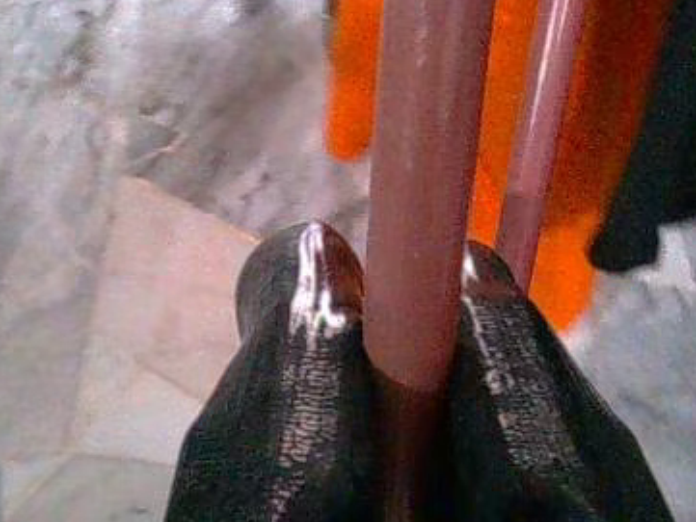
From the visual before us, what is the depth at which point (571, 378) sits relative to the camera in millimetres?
69

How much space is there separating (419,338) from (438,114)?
19 mm

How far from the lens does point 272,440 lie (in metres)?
0.060

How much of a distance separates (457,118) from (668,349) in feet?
2.816

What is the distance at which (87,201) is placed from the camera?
1048mm

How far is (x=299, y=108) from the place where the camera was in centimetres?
110.3

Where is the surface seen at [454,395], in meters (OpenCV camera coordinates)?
(0.009, 0.012, 0.069)

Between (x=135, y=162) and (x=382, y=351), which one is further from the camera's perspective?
(x=135, y=162)

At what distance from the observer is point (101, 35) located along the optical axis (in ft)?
4.115

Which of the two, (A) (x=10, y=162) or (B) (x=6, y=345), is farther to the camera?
(A) (x=10, y=162)

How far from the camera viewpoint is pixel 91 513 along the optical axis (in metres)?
0.807

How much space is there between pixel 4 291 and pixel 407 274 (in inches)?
39.70

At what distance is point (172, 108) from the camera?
1.134m

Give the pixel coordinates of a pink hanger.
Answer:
(436,72)

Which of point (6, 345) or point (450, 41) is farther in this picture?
point (6, 345)

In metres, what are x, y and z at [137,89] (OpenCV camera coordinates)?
(-0.317, -0.259, 1.168)

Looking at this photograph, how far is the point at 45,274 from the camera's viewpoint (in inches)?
38.72

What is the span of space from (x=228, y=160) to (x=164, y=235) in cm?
14.2
